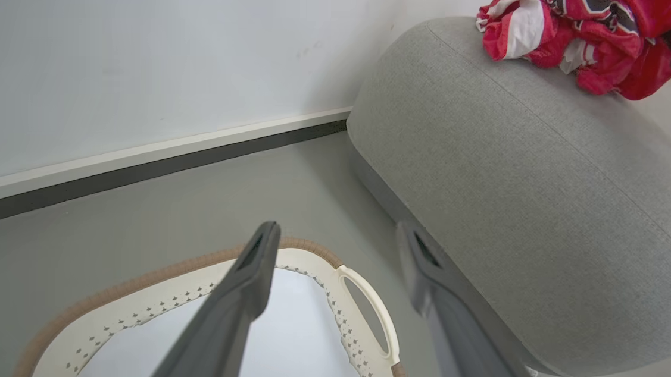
[INFO] the surface at 540,158-the surface at 383,83 closer to camera: the surface at 540,158
[INFO] d(the surface at 468,332, the surface at 604,68): 423 millimeters
[INFO] camera proximity the surface at 186,34 vs the surface at 468,332: the surface at 468,332
[INFO] more distant of the surface at 604,68 / the surface at 486,23: the surface at 486,23
[INFO] lens-to-surface at 304,248 distance: 335 millimeters
[INFO] measured distance the surface at 186,34 to the surface at 486,23: 408 millimeters
